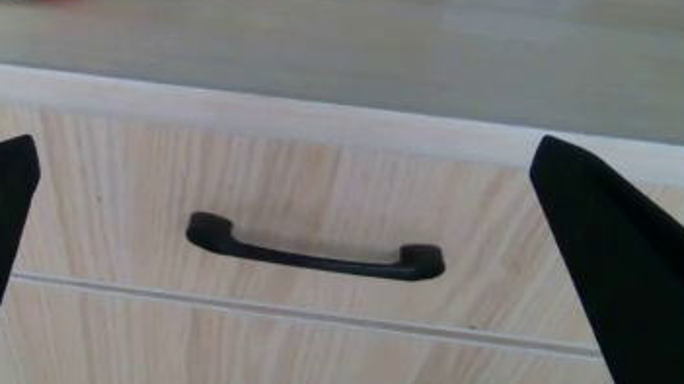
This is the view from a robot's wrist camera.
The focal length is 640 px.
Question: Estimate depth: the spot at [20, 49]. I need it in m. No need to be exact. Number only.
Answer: 0.25

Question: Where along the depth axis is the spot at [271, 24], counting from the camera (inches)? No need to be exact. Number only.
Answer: 12

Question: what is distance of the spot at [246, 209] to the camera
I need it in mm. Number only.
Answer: 294

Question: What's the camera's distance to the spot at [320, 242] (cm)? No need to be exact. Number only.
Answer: 31

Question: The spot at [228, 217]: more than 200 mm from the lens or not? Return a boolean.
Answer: true

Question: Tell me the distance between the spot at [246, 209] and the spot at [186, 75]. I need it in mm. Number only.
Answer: 69

